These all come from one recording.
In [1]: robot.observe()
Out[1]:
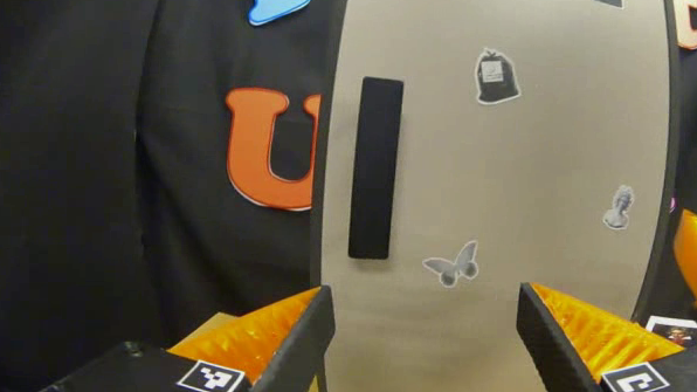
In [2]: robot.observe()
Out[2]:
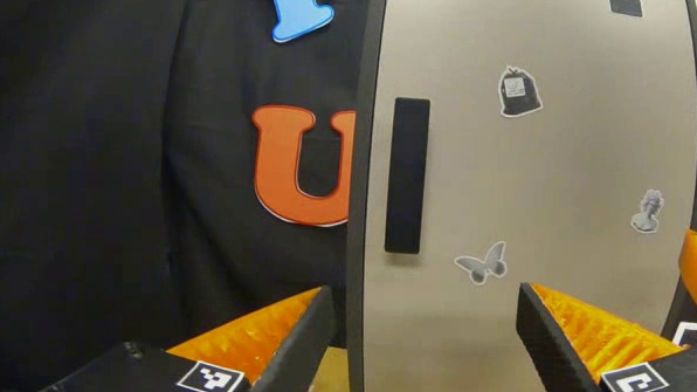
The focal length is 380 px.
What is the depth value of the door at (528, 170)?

27.7 centimetres.

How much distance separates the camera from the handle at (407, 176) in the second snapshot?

27.2 centimetres.

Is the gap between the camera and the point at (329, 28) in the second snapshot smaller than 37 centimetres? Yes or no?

No.

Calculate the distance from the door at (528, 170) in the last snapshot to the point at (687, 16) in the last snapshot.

26.7 centimetres.

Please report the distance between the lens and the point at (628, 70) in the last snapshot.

24.5 centimetres.

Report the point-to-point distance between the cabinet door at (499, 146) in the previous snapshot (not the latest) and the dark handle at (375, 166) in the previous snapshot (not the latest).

10.3 centimetres.

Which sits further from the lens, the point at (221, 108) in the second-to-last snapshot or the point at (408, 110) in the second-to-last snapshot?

The point at (221, 108) in the second-to-last snapshot.

